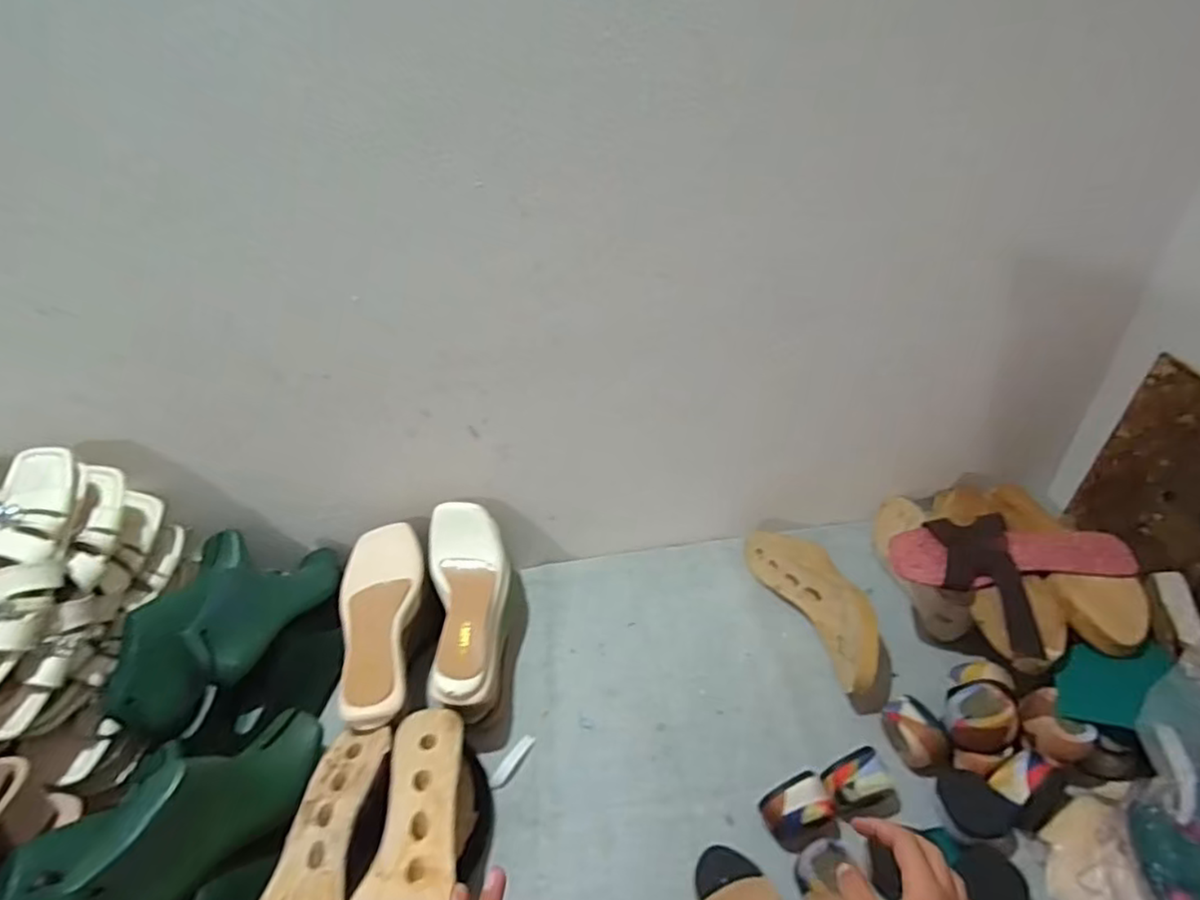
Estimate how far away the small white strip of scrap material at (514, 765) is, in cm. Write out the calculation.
Endpoints: (531, 735), (492, 789)
Physical size ≈ 6.9 cm
Size in the image = sqrt((531 - 492)^2 + (789 - 735)^2) = 67 px
Focal length ≈ 630 px
Depth = focal length * physical size / size in the image = 630 * 6.9 / 67 = 64.9 cm
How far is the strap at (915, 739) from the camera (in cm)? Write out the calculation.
Endpoints: (894, 699), (936, 771)
Physical size ≈ 8.3 cm
Size in the image = sqrt((936 - 894)^2 + (771 - 699)^2) = 83 px
Depth = focal length * physical size / size in the image = 630 * 8.3 / 83 = 63.0 cm
